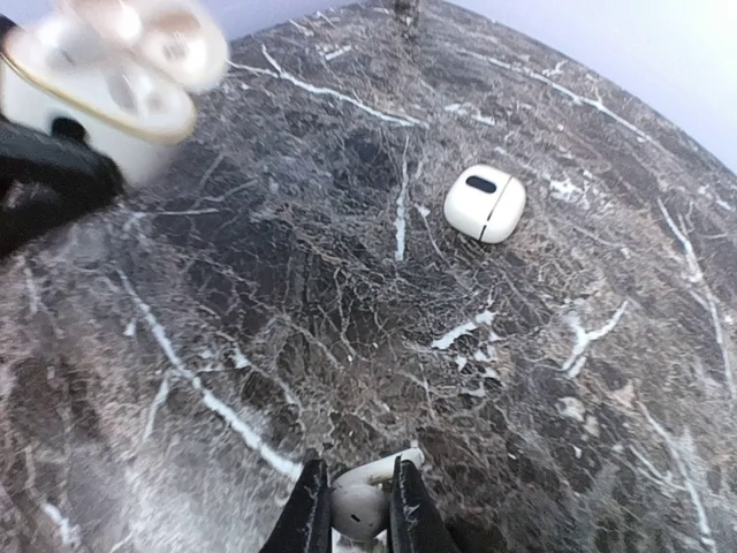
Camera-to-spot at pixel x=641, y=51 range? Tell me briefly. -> Roughly 12.9 in from the viewpoint.
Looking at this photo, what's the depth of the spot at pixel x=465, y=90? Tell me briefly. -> The camera is 12.8 in from the spot at pixel x=465, y=90.
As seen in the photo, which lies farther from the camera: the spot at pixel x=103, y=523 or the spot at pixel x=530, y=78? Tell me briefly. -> I think the spot at pixel x=530, y=78.
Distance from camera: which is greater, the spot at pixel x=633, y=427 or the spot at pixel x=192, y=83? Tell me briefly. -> the spot at pixel x=633, y=427
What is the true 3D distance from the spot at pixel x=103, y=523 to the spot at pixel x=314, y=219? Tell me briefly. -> Around 8.2 in.
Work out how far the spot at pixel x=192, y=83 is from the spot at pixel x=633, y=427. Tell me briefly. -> ~9.4 in
